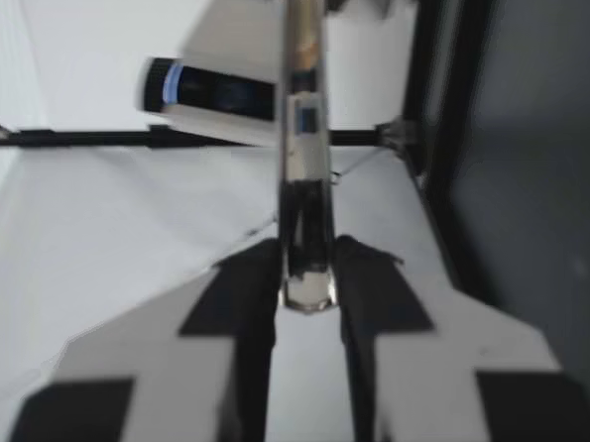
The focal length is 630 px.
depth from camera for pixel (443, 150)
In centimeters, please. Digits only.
78.4
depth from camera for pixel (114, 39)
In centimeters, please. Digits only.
93.9
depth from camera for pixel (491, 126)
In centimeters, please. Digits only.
64.9
